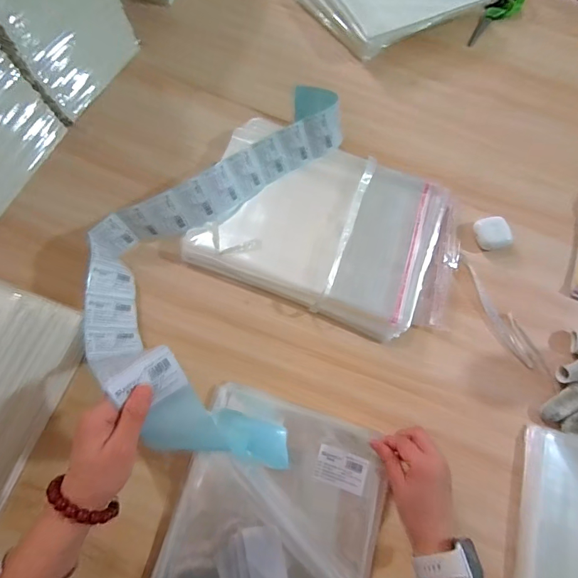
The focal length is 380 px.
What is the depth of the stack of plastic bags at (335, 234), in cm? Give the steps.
Edges: (194, 231), (432, 326)
Actual size ≈ 37.0 cm
Size in pixels = √((432 - 194)² + (326 - 231)²) = 256 px
Distance = focal length × actual size / size in pixels = 380 × 37.0 / 256 = 54.9 cm
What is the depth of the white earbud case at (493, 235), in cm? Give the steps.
Edges: (475, 238), (510, 228)
Actual size ≈ 5.5 cm
Size in pixels = √((510 - 475)² + (238 - 228)²) = 36 px
Distance = focal length × actual size / size in pixels = 380 × 5.5 / 36 = 58.1 cm
